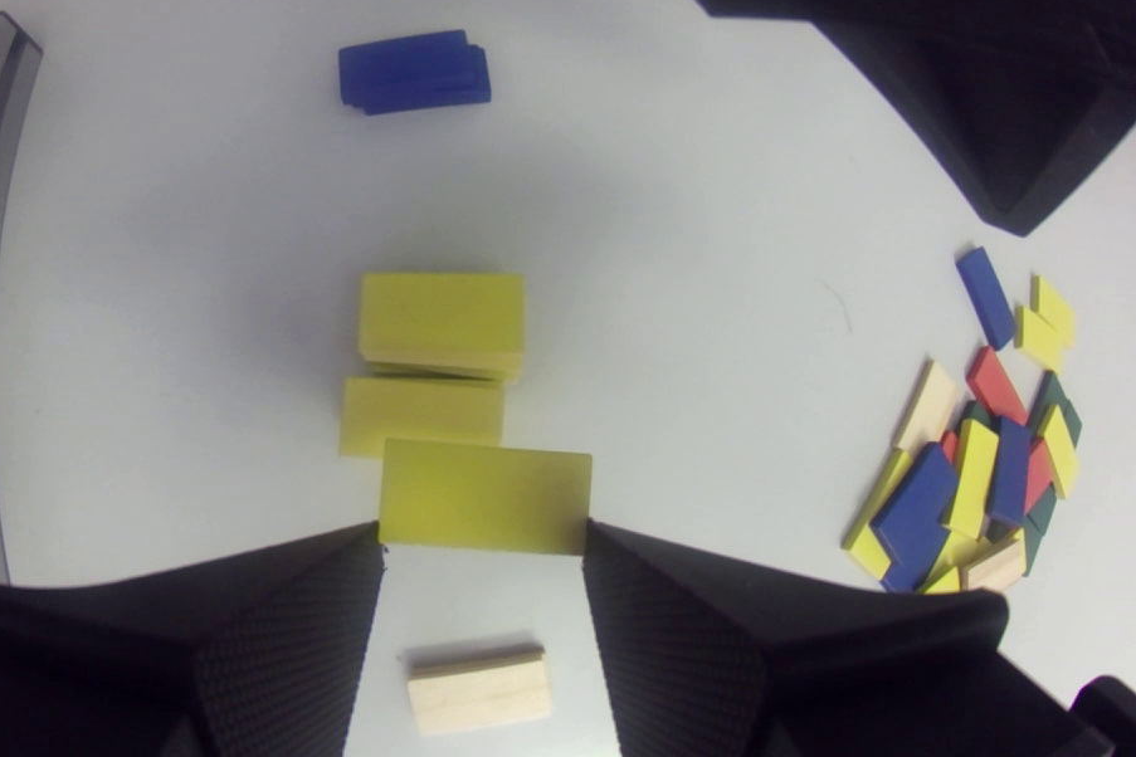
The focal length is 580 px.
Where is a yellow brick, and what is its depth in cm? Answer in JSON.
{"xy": [487, 498], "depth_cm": 13.9}
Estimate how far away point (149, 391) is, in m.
0.162
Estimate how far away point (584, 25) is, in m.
0.184
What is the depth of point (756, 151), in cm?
18.0
